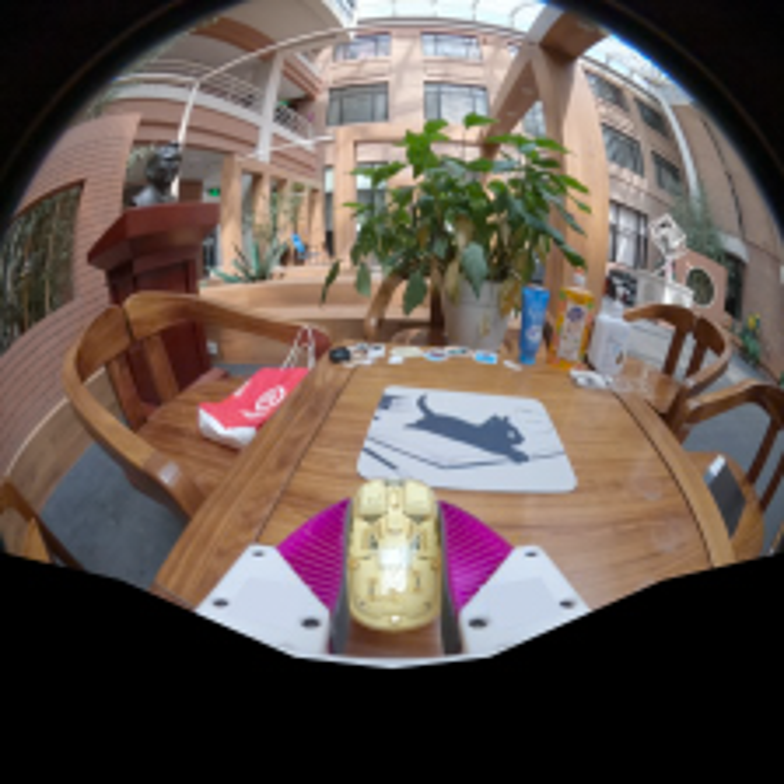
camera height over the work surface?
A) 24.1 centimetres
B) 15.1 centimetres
A) 24.1 centimetres

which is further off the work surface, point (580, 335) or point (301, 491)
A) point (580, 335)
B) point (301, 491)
A) point (580, 335)

